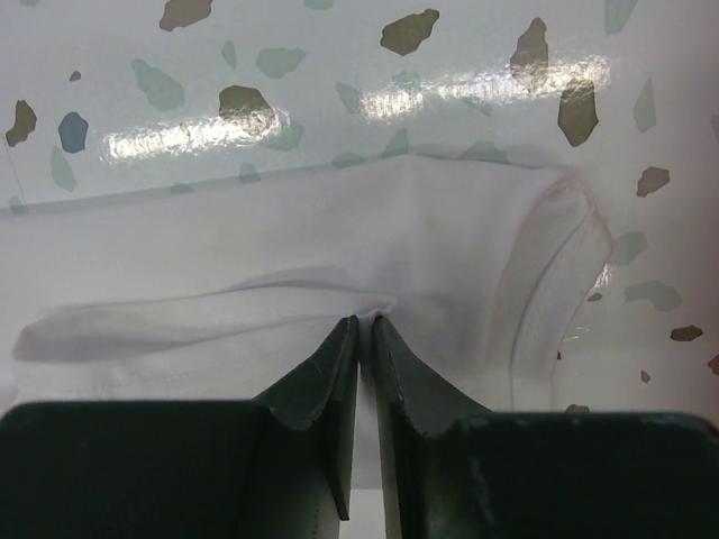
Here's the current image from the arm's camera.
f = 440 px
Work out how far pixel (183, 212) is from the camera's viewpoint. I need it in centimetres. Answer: About 17 cm from the camera.
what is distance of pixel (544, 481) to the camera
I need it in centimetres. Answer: Pixel (544, 481) sits about 3 cm away.
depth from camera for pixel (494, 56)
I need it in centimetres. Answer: About 14 cm.
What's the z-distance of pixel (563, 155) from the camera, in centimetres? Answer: 15 cm.
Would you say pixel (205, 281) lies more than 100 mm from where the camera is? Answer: Yes.
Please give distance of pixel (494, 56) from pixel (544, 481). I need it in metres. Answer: Roughly 0.14 m in a straight line.
